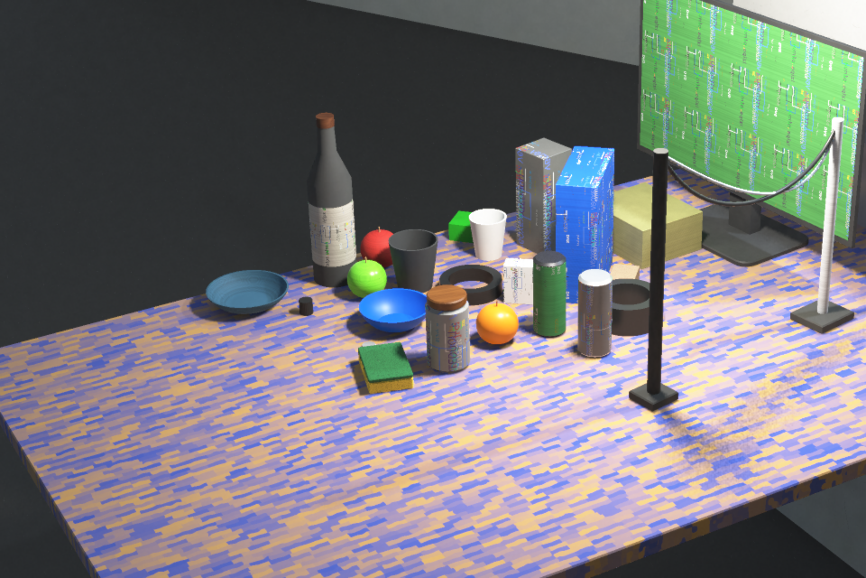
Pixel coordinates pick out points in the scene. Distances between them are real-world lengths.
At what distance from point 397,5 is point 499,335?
3.976 metres

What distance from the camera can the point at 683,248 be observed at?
2949 millimetres

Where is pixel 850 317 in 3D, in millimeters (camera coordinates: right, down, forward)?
(676, 46, 2719)

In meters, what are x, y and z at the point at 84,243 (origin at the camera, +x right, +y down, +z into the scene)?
(-0.991, -0.130, 4.773)

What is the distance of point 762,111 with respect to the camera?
9.394 feet

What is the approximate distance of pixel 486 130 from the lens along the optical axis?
542.6 centimetres

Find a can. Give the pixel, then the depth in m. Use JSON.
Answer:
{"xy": [549, 293], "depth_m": 2.668}

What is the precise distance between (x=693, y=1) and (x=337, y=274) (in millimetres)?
782

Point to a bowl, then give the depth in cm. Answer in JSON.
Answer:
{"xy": [393, 309], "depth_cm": 279.6}

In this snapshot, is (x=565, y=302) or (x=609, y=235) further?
(x=609, y=235)

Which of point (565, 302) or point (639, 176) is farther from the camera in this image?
point (639, 176)

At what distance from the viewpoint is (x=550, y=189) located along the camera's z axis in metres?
2.921

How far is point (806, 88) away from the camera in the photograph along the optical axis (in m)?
2.760

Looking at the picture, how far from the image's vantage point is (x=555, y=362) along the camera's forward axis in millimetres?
2637

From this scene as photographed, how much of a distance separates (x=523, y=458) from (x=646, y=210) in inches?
28.10

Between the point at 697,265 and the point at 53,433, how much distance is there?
113.6 centimetres

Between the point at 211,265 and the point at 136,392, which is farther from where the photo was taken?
the point at 211,265

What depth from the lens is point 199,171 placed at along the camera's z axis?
520.9 centimetres

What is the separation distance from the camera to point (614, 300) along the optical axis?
2.774 metres
